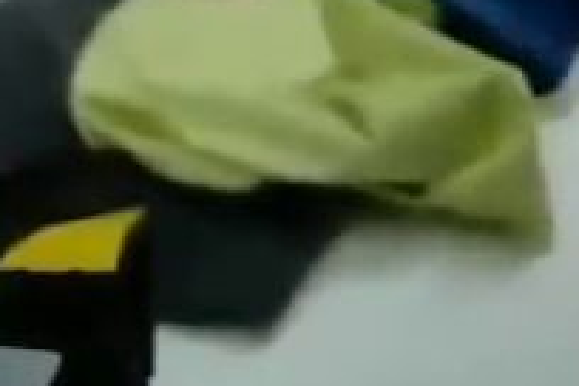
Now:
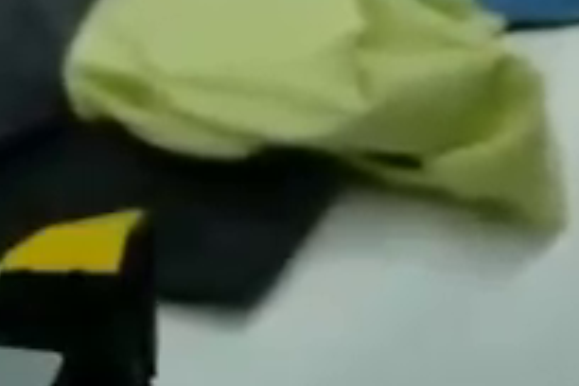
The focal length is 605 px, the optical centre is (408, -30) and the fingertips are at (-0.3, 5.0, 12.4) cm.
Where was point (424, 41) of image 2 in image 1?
[422, 66]
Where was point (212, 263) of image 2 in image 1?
[220, 283]
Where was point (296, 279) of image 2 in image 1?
[305, 306]
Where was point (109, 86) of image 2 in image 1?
[114, 116]
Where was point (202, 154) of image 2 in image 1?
[210, 186]
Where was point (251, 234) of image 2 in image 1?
[259, 251]
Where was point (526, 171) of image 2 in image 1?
[527, 187]
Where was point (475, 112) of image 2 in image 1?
[475, 133]
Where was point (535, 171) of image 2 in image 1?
[536, 187]
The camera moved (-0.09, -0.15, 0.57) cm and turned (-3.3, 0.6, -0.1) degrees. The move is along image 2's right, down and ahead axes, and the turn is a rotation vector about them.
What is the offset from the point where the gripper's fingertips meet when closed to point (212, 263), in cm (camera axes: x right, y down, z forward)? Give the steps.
Match in image 1: (220, 283)
Lens distortion: too large to triangulate
Depth by eye ≈ 19.4 cm
Right of the camera ≈ -7.1 cm
Down from the camera ≈ 10.7 cm
From the fingertips = (right, down, depth) - fingertips = (-7.1, 10.7, 19.4) - (-0.3, 5.0, 12.4) = (-6.8, 5.7, 7.0) cm
Between the fingers? no
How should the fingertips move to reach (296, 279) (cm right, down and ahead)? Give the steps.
Match in image 1: (305, 306)
Lens distortion: too large to triangulate
Depth by eye ≈ 20.3 cm
Right of the camera ≈ -4.2 cm
Down from the camera ≈ 11.6 cm
From the fingertips = (right, down, depth) - fingertips = (-4.2, 11.6, 20.3) - (-0.3, 5.0, 12.4) = (-3.9, 6.6, 7.9) cm
Between the fingers? no
